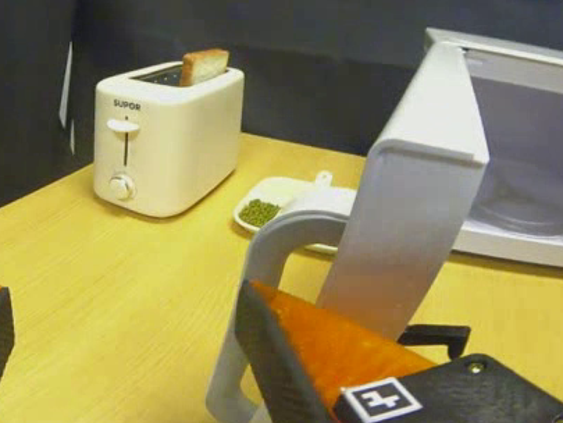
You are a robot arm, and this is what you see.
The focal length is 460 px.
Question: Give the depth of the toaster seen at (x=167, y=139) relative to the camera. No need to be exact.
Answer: I'd say 41 centimetres.

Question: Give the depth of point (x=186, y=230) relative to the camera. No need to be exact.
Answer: I'd say 47 centimetres.

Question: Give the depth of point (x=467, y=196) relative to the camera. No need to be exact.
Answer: I'd say 11 centimetres.

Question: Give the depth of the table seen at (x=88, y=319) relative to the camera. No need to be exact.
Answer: I'd say 33 centimetres.

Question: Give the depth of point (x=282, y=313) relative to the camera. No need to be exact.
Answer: I'd say 14 centimetres.

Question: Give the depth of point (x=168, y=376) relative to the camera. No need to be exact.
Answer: I'd say 30 centimetres.

